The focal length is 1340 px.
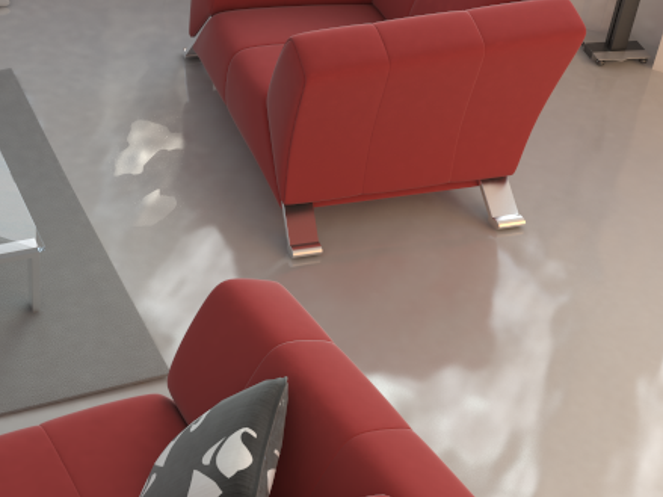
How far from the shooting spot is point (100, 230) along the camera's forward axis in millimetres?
4187

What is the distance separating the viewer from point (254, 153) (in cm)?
429

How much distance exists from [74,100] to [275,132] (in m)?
1.02

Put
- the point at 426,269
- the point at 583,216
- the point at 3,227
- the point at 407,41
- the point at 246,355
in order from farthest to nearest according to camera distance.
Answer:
the point at 583,216 > the point at 426,269 > the point at 407,41 > the point at 3,227 > the point at 246,355

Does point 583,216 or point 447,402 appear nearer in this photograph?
point 447,402

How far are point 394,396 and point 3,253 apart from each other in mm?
1152

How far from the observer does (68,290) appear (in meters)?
3.93

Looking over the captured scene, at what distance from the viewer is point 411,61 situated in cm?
395

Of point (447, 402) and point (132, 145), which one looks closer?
point (447, 402)

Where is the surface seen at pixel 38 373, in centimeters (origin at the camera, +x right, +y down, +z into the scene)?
(-80, 34, 364)

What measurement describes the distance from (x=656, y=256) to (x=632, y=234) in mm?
118

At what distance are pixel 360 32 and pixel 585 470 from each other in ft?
4.59

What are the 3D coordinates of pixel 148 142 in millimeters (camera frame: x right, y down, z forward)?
(-633, -366, 4598)

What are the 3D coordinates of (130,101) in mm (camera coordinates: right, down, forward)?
(-725, -529, 4788)

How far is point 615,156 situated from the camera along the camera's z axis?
16.0 feet

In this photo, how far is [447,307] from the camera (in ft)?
13.4

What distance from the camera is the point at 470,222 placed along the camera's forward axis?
4453 mm

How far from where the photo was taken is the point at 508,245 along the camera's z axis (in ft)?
14.4

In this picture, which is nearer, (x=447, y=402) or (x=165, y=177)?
(x=447, y=402)

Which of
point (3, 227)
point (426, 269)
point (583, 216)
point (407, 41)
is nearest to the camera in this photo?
point (3, 227)

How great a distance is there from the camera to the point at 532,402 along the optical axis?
382 cm

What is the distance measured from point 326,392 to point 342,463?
17 centimetres

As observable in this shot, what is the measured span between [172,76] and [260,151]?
0.86m
